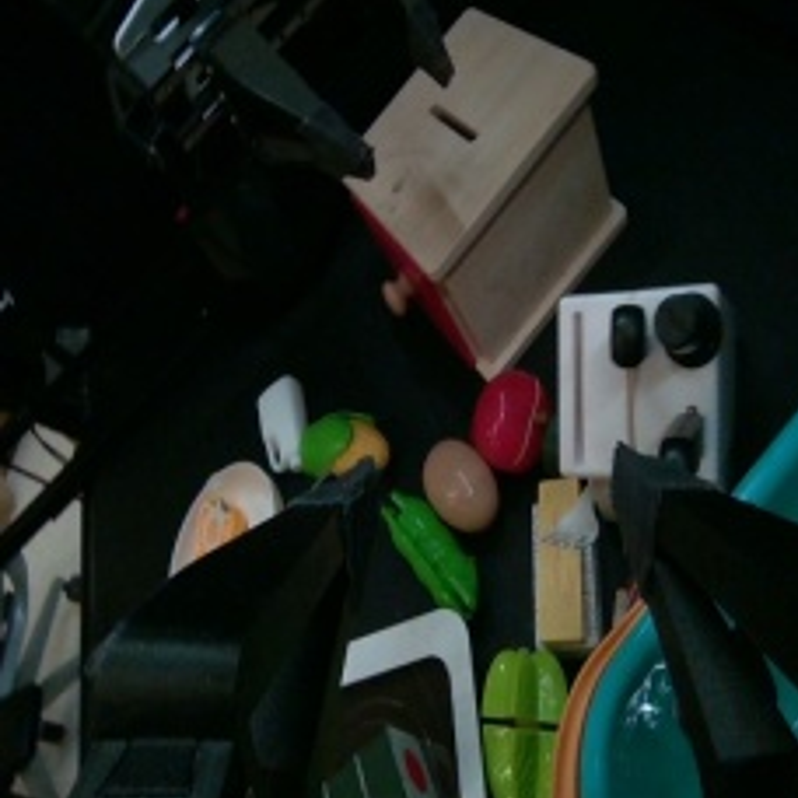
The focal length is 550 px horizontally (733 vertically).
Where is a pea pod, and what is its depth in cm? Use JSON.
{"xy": [428, 544], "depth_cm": 36.6}
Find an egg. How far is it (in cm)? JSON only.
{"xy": [460, 484], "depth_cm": 36.5}
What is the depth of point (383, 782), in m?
0.28
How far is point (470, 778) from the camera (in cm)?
29.5
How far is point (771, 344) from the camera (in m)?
0.34
